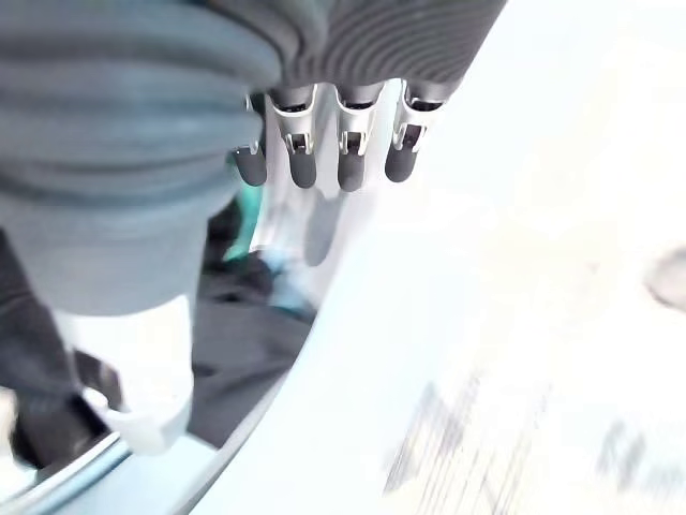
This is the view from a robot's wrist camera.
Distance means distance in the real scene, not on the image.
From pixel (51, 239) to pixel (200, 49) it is 3.4 cm.
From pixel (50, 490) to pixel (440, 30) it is 22.8 cm.
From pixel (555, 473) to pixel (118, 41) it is 44.6 cm.
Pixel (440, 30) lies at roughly 6.8 cm from the camera.
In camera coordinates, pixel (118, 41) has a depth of 3.8 cm.
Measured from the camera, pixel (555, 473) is 33.2 cm away.
